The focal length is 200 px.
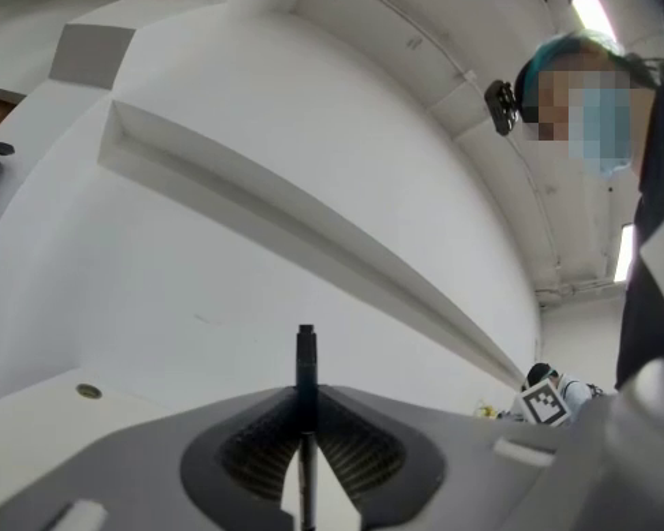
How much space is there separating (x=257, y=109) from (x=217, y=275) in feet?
1.848

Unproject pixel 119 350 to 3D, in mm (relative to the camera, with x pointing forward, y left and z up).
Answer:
(340, 557, -213)

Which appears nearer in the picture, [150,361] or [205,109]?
[150,361]

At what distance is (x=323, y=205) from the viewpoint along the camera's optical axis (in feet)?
2.038

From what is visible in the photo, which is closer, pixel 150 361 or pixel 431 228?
pixel 150 361

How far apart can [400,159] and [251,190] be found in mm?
722

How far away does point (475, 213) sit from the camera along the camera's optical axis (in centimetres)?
139.0

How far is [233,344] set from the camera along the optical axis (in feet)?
1.709

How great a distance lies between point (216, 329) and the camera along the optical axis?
0.505 meters

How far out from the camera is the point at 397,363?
0.848 m

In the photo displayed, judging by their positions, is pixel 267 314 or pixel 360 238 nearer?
pixel 267 314

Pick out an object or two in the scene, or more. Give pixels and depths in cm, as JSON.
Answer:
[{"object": "marker", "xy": [306, 358], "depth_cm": 10.6}]

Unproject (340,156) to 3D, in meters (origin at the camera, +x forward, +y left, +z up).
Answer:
(0.715, -0.037, 0.395)

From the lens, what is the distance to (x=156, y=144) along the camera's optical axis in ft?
1.632

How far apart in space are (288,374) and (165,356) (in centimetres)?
37.3

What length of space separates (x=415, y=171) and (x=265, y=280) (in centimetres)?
90.8

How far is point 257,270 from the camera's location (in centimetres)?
61.7

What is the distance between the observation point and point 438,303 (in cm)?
95.9
